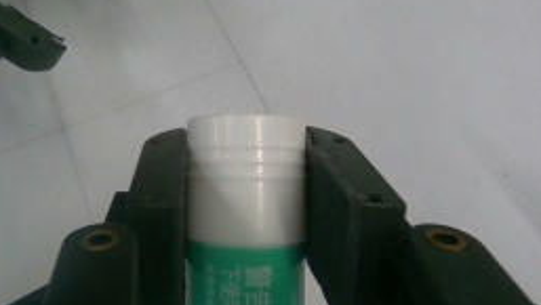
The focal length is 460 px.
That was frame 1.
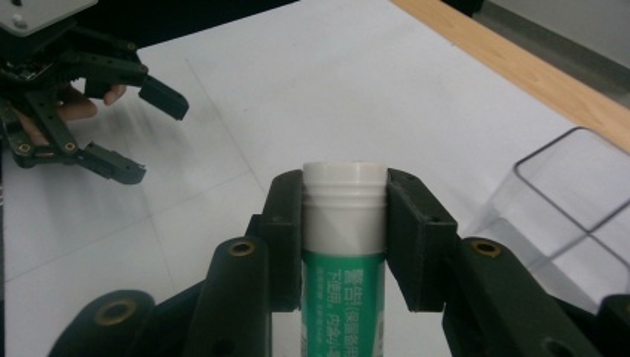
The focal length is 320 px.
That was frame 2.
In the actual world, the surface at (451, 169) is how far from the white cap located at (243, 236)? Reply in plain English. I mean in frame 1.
Going straight from the surface at (451, 169) to the white cap located at (243, 236) covers 15.0 cm.
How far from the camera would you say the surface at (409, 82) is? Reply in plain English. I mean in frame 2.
From the lens, the surface at (409, 82) is about 35.9 cm away.
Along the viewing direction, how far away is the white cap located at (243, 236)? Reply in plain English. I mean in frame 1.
The depth of the white cap located at (243, 236) is 8.3 cm.
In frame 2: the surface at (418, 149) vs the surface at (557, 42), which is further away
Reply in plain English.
Comparing the surface at (557, 42) and the surface at (418, 149), the more distant object is the surface at (557, 42).
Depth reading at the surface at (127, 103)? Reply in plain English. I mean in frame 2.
The scene depth at the surface at (127, 103) is 34.4 cm.
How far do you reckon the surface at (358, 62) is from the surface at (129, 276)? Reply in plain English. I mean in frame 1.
The Euclidean distance from the surface at (358, 62) to the surface at (129, 276) measures 19.1 cm.
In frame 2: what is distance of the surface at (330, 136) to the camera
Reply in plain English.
From the look of it, the surface at (330, 136) is 31.4 cm from the camera.
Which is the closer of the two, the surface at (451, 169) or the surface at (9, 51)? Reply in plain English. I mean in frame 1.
Of the surface at (451, 169) and the surface at (9, 51), the camera is closer to the surface at (9, 51).
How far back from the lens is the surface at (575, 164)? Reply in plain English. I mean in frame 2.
In camera coordinates, the surface at (575, 164) has a depth of 19.0 cm.
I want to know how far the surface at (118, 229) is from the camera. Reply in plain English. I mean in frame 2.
The range from the camera to the surface at (118, 229) is 25.8 cm.
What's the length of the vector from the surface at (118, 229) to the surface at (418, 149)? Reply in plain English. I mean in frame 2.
The estimated distance from the surface at (418, 149) to the surface at (118, 229) is 26.8 cm.
